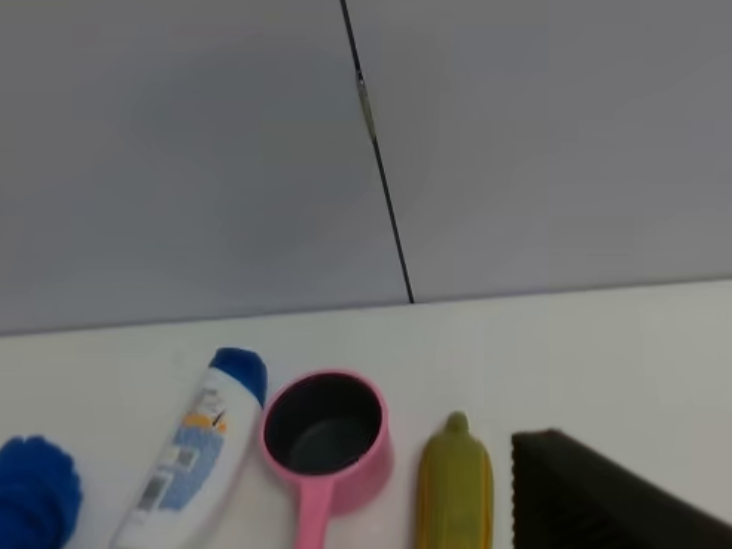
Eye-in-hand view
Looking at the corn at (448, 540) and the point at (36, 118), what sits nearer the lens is the corn at (448, 540).
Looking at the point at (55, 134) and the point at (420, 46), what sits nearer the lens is the point at (420, 46).
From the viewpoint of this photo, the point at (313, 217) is 64.1 centimetres away.
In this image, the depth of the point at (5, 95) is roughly 59.3 centimetres.
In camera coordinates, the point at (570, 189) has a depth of 59.3 centimetres.
